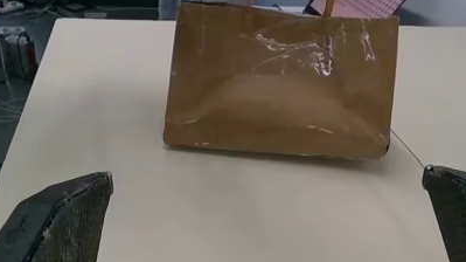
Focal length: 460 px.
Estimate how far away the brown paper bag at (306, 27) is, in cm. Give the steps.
True span ≈ 19.1 cm
Opposite edges: (177, 18), (397, 35)
Apparent span = √((397 - 177)² + (35 - 18)²) = 221 px
Depth = focal length · true span / apparent span = 460 · 19.1 / 221 = 39.8 cm
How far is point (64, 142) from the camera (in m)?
0.410
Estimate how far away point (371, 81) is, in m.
0.390
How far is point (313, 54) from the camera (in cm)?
40.8
